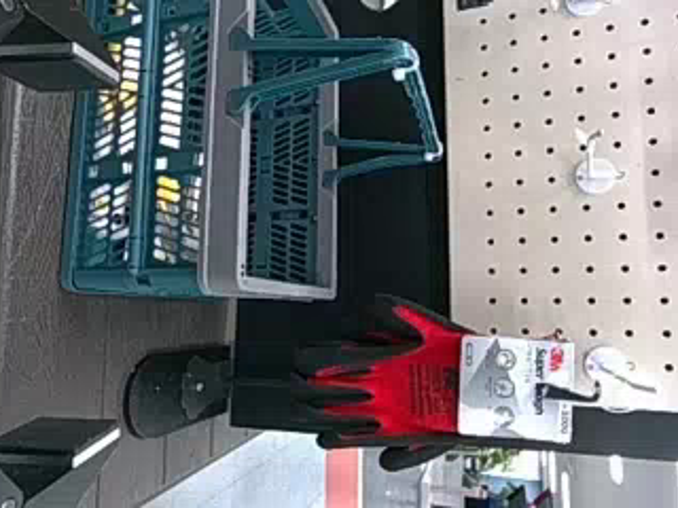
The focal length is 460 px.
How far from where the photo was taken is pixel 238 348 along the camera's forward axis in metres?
0.571

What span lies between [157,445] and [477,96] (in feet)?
1.581

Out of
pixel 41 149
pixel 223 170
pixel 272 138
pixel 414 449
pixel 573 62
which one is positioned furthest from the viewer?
pixel 272 138

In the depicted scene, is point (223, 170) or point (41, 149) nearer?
point (223, 170)

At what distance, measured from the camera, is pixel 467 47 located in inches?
18.85

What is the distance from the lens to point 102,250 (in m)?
0.365

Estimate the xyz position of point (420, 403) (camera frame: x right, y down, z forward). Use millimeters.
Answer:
(65, 120, 368)

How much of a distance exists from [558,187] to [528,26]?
16.9cm

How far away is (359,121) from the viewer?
1.808 ft

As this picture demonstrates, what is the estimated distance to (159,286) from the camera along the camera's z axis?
1.083 feet

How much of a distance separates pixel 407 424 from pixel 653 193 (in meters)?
0.304

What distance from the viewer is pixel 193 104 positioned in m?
0.361

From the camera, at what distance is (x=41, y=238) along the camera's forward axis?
0.347 m

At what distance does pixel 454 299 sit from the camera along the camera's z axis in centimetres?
45.9

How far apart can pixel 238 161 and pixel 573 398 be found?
30.2cm

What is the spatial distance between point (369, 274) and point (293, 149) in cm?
16.3

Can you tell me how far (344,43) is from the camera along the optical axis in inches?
11.51

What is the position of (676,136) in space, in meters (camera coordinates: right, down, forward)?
(0.306, -0.107, 0.412)

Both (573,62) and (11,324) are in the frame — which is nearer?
(11,324)

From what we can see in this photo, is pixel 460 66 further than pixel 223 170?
Yes

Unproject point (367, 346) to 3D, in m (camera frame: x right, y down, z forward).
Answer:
(0.024, 0.078, 0.389)

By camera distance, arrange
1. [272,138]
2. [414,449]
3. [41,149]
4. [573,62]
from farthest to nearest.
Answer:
[272,138]
[573,62]
[414,449]
[41,149]

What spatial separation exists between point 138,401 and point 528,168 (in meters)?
0.434
